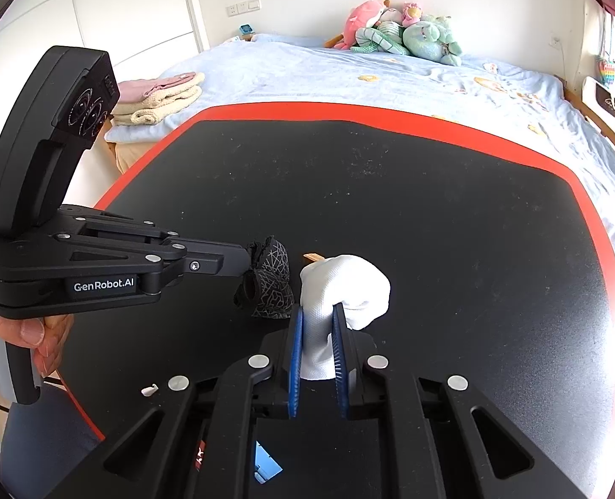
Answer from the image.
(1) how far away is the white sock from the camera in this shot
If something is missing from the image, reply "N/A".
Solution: 12.0 centimeters
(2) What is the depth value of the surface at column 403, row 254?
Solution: 19.2 centimeters
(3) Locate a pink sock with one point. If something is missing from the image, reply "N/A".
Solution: N/A
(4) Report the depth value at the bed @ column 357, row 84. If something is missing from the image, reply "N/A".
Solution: 60.7 centimeters
